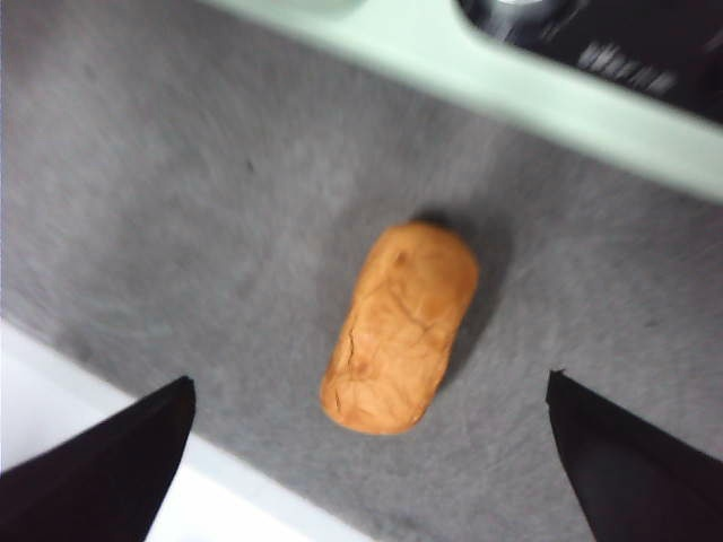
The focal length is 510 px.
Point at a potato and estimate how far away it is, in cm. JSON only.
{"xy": [401, 326], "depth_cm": 19.6}
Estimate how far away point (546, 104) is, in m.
0.177
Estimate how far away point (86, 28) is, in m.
0.280
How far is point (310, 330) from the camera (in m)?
0.256
